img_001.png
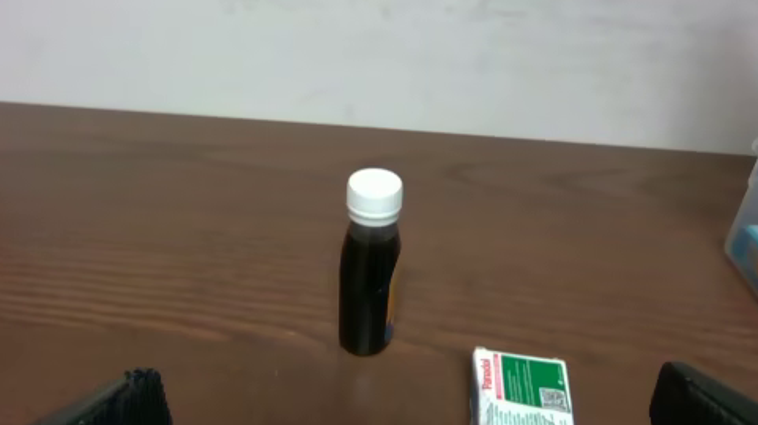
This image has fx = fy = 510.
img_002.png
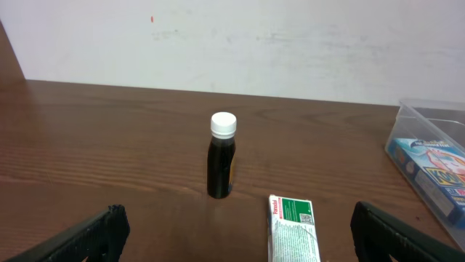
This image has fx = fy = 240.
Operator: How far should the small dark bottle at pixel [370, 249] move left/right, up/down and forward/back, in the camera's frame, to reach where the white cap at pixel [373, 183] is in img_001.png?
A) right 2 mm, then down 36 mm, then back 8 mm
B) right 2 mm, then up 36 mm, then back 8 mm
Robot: B
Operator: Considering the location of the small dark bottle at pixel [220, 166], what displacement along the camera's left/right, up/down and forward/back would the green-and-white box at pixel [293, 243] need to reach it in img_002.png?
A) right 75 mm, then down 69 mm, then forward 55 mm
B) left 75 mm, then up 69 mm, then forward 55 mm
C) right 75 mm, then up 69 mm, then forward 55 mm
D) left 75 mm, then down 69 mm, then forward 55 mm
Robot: B
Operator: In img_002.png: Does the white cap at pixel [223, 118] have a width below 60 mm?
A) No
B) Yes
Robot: B
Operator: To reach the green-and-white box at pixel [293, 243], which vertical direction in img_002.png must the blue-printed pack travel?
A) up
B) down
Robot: B
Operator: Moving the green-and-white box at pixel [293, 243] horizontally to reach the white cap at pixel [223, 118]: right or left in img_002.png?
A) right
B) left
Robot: B
